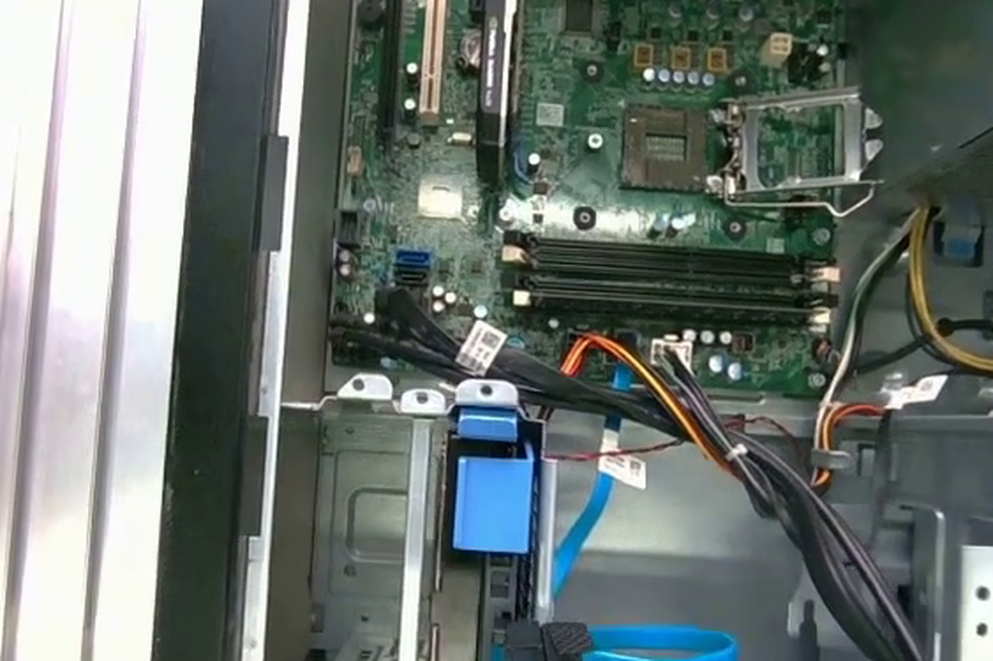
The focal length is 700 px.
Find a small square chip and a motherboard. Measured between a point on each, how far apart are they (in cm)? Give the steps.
Small square chip: pixel (665, 140), depth ~ 34.5 cm
Motherboard: pixel (595, 140), depth ~ 34.3 cm
Offset across the image ~ 3.5 cm
Depth offset = 34.5 - 34.3 = 0.2 cm
Total distance = sqrt(offset across the image**2 + depth offset**2) = sqrt(3.5**2 + 0.2**2) = 3.5 cm
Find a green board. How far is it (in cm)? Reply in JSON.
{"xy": [598, 14], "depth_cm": 34.9}
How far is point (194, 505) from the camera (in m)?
0.178
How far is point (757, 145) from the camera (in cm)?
33.9
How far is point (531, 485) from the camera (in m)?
0.201
